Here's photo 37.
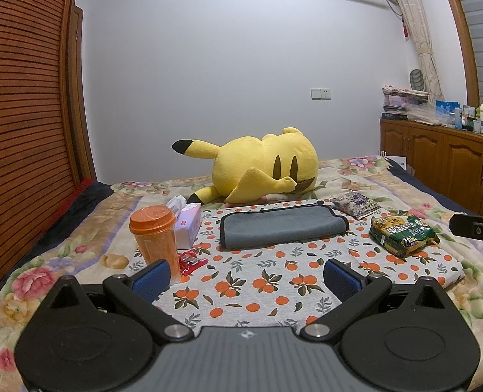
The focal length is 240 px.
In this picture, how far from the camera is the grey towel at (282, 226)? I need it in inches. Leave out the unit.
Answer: 22.1
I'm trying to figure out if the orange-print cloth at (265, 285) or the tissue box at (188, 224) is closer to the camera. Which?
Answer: orange-print cloth
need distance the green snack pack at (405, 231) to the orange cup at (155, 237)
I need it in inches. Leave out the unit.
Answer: 19.5
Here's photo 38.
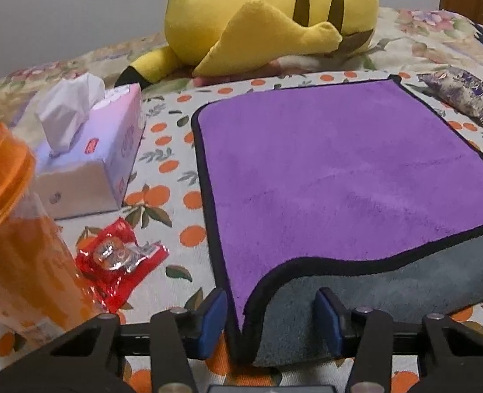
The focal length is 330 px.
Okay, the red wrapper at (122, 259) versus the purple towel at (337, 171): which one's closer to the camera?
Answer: red wrapper
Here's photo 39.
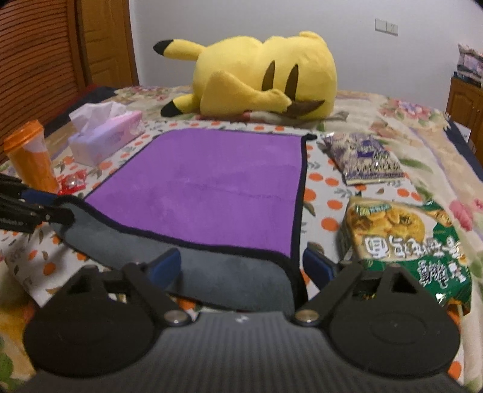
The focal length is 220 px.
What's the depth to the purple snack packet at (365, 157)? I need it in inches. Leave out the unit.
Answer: 11.7
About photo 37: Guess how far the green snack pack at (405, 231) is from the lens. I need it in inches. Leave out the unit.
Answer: 16.6
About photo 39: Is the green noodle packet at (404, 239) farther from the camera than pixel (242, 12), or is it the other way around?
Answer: pixel (242, 12)
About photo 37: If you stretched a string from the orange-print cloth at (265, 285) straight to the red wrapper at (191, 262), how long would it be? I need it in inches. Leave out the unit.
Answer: 6.3
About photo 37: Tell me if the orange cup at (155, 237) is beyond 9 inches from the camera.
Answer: Yes.
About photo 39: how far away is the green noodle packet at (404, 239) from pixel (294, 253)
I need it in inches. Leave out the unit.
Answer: 4.2
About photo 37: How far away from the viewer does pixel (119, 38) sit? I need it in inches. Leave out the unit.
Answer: 58.4
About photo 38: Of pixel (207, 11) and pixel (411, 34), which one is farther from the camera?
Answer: pixel (411, 34)
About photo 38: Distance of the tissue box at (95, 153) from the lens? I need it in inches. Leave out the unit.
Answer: 9.7
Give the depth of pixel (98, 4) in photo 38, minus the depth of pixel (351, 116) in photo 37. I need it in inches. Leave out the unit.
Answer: -22.5
